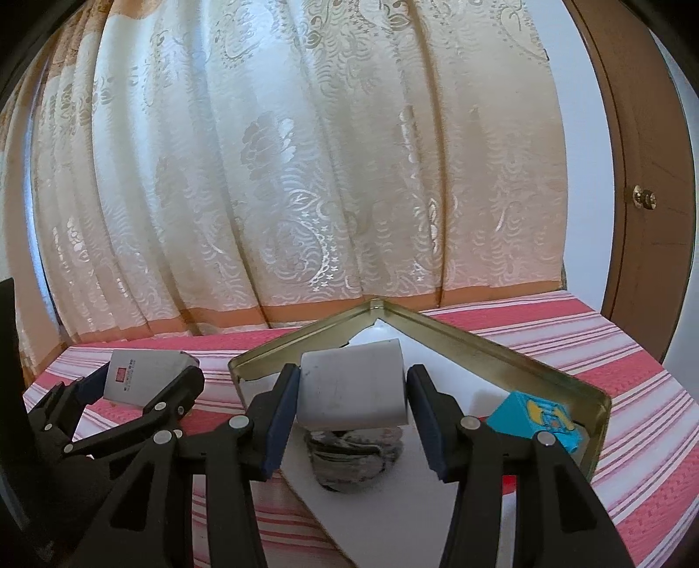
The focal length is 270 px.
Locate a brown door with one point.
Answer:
(647, 175)

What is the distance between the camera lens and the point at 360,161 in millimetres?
320

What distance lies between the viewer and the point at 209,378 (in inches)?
11.81

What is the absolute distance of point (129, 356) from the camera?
0.454 feet

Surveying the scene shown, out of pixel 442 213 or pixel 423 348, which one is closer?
pixel 423 348

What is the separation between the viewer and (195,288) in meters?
0.39

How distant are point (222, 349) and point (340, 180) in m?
0.29

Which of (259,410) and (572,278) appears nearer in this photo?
(259,410)

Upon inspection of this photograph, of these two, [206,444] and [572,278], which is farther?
[572,278]

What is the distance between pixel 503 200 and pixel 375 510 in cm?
38.8

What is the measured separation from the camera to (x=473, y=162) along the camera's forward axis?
0.29 meters

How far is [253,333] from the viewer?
0.40m

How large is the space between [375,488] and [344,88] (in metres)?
0.43

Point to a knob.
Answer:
[645,197]

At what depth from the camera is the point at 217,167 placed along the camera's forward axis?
0.31 meters

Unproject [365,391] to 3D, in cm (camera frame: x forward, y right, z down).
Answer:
(10.4, 0.5, 3.6)

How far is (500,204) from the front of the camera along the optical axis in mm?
321

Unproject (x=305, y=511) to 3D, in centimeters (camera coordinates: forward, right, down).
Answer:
(14.4, -3.3, 14.8)

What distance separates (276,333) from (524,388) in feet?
1.09
